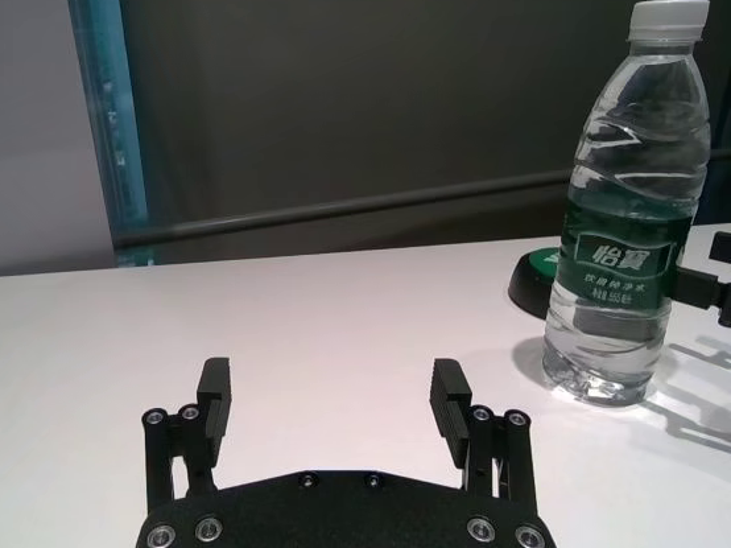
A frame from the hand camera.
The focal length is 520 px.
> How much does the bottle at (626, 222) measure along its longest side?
230 millimeters
